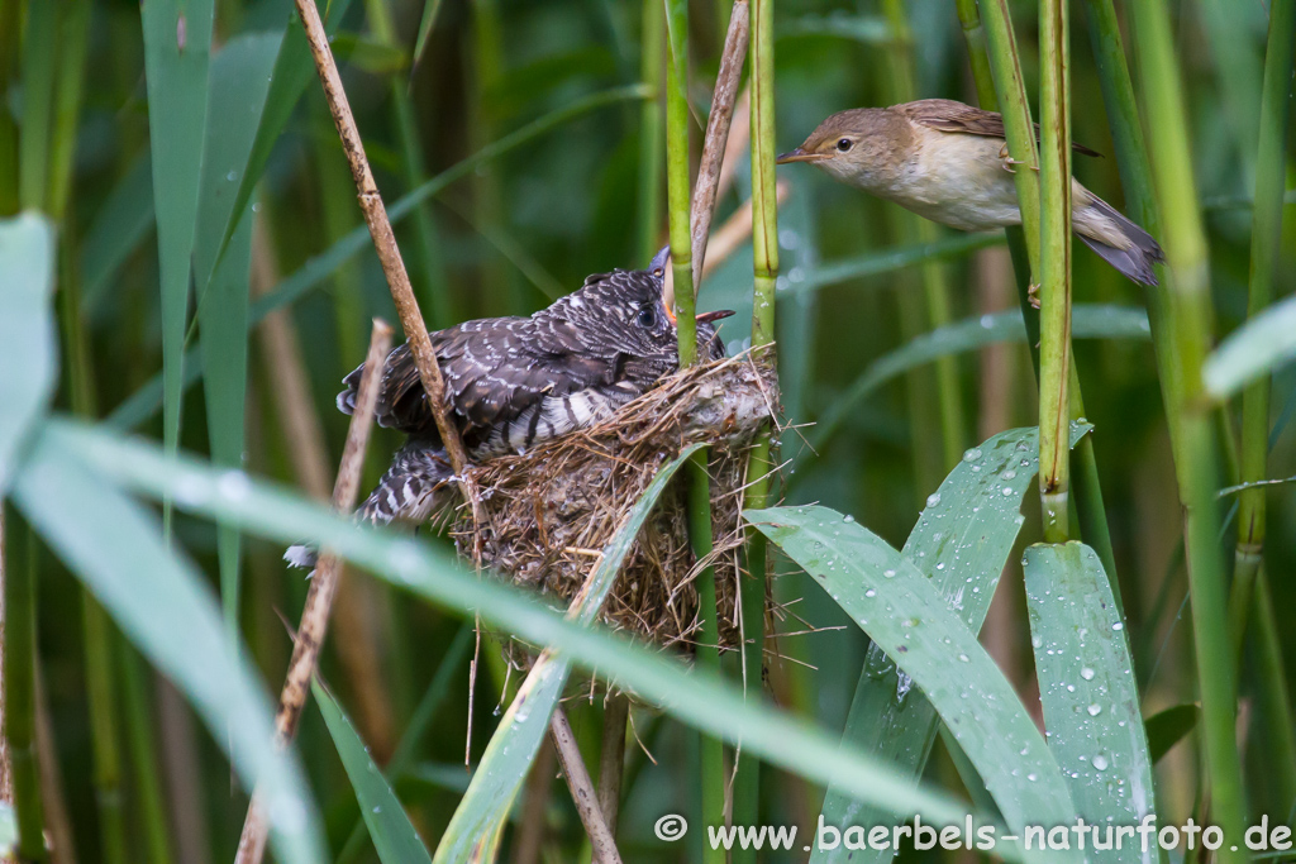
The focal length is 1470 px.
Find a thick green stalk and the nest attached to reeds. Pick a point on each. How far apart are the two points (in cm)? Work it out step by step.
Thick green stalk: at (680, 191), depth: about 42.1 cm
Nest attached to reeds: at (604, 488), depth: about 54.0 cm
Offset across the image: about 9.4 cm
Depth offset = 54.0 - 42.1 = 11.9 cm
Distance = sqrt(offset across the image^2 + depth offset^2) = sqrt(9.4^2 + 11.9^2) = 15.2 cm
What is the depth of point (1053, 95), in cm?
39.0
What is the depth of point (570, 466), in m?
0.56
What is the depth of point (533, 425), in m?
0.60
